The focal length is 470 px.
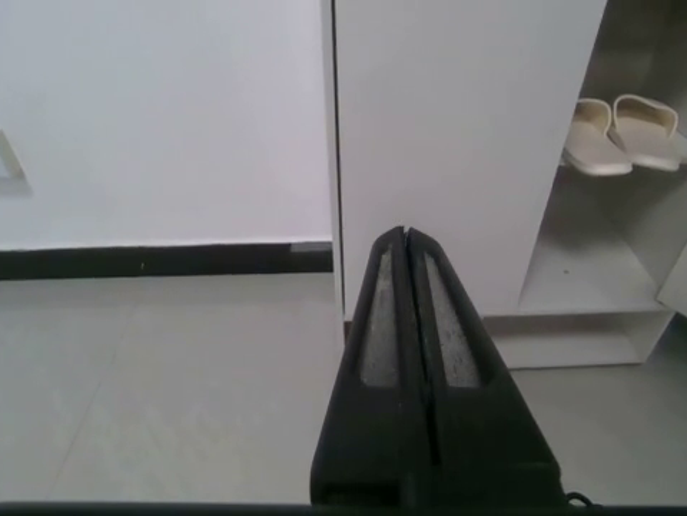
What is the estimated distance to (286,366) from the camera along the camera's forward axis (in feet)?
2.26

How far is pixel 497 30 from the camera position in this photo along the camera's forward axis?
15.51 inches

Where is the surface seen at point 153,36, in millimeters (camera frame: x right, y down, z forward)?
(-248, -290, 620)

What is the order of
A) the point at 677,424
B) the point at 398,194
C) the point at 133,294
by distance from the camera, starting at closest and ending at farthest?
the point at 398,194, the point at 677,424, the point at 133,294

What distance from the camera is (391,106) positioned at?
0.43 meters

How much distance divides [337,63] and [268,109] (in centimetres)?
28.7

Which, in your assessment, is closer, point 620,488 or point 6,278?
point 620,488

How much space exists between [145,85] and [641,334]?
0.80 metres

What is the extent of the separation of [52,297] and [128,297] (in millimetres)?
127

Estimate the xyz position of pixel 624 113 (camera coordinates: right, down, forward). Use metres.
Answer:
(0.346, -0.177, 0.552)

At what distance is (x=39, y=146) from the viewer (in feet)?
2.29

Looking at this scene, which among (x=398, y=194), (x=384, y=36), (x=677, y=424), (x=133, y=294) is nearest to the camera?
(x=384, y=36)

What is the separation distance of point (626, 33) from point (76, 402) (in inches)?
35.58

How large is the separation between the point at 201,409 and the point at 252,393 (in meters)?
0.07

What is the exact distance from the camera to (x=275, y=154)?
71.0cm

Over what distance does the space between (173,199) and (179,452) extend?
37.8cm

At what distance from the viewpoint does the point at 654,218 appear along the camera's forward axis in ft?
1.97

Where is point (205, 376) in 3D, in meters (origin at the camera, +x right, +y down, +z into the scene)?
(-0.199, 0.171, 0.679)

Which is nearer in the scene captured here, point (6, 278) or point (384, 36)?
point (384, 36)

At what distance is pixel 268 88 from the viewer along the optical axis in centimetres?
65.5

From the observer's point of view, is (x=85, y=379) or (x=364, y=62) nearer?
(x=364, y=62)

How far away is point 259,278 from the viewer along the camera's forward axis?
81.7 centimetres

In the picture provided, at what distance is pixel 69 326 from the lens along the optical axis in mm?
753
